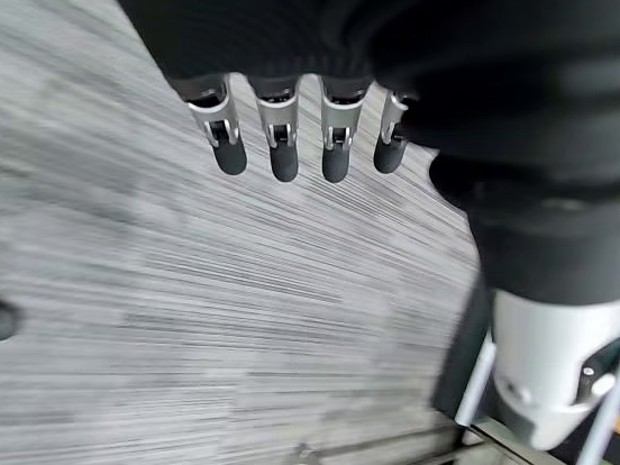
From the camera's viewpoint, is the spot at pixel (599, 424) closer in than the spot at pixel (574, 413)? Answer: No
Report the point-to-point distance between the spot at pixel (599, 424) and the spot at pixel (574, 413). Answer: 52.4 inches
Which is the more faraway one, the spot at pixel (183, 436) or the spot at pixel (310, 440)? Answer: The spot at pixel (310, 440)
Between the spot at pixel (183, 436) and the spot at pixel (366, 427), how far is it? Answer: 25.7 inches
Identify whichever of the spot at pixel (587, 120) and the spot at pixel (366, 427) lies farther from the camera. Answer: The spot at pixel (366, 427)
